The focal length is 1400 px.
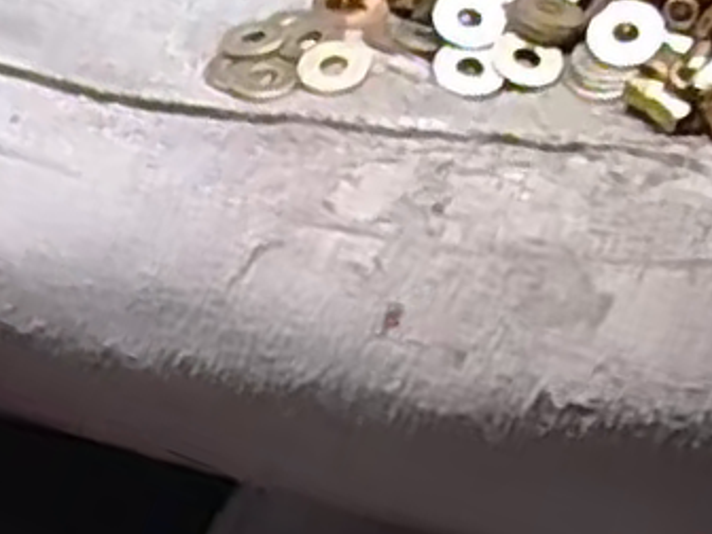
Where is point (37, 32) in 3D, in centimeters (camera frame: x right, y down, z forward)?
(-10.0, -7.4, 44.3)

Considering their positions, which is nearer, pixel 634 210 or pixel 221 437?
pixel 634 210

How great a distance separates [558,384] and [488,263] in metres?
0.04

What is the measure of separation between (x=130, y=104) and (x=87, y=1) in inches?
2.35

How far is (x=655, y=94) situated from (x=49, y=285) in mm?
176

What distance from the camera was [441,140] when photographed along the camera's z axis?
396 millimetres

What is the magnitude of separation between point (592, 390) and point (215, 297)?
10.0 centimetres

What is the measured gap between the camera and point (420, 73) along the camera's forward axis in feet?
1.36

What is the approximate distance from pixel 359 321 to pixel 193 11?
14.8cm

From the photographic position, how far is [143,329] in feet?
1.20

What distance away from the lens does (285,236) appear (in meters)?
0.37

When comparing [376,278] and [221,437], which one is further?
[221,437]

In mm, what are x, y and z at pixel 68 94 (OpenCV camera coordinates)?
(-86, -52, 422)

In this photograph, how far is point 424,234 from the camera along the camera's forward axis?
36.8 centimetres

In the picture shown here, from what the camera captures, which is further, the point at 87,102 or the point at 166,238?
the point at 87,102

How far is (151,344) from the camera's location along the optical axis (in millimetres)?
365

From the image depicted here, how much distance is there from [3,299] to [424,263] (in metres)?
0.11

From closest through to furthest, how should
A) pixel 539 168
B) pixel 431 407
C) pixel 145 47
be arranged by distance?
pixel 431 407 < pixel 539 168 < pixel 145 47

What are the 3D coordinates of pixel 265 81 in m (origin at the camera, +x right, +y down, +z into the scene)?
(-0.027, -0.055, 0.419)

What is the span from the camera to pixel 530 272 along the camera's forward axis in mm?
357

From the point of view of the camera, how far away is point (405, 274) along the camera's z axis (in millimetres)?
359

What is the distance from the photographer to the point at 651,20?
0.41m

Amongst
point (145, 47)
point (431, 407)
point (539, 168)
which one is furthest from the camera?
point (145, 47)
